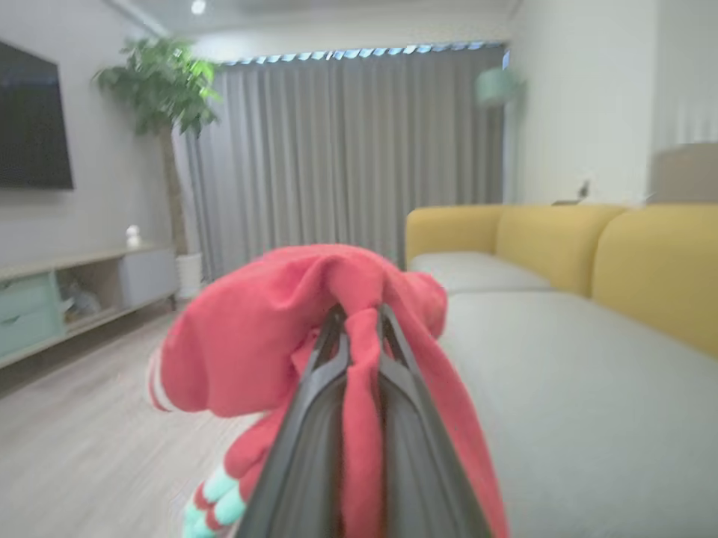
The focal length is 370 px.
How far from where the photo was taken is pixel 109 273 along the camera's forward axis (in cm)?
209.9

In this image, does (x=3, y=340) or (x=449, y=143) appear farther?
(x=449, y=143)

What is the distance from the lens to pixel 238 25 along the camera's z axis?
3.196m

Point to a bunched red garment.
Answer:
(239,350)

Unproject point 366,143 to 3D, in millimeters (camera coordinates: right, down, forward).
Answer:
(72, -1128, 3347)

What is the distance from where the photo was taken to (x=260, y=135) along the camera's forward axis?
11.126 feet

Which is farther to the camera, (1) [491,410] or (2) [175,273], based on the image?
(2) [175,273]

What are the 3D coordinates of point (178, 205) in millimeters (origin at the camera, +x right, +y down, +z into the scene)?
(-1410, -500, 2867)

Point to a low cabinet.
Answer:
(8, 321)

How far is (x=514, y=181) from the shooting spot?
3.056 m

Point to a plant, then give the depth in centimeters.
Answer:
[161, 86], 250.1 centimeters

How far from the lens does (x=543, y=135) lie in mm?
2484

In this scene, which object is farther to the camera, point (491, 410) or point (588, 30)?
point (588, 30)

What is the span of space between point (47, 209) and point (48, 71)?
74.2 centimetres

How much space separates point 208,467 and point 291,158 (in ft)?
9.444

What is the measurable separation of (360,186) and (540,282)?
7.003 feet

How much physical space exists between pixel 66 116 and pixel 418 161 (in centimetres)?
256.5

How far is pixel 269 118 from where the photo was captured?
132.45 inches

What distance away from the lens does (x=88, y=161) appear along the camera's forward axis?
7.499 feet

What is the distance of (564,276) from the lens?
1543 millimetres
